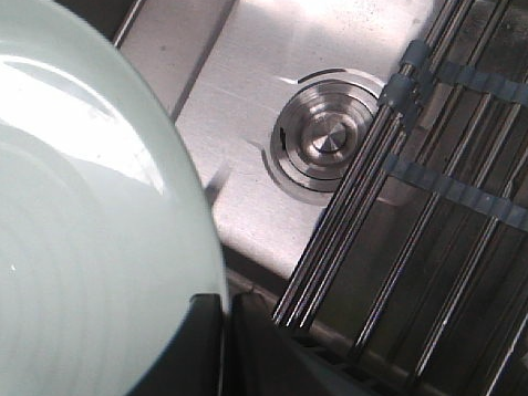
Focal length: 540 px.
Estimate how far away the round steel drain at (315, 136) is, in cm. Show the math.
Physical size ≈ 10.7 cm
Edges: (292, 181), (344, 81)
Size in pixels = √((344 - 292)² + (181 - 81)²) = 113 px
Depth = focal length · physical size / size in pixels = 540 · 10.7 / 113 = 51.1 cm
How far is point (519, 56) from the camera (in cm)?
45.5
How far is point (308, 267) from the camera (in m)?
0.35
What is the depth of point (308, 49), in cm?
54.0
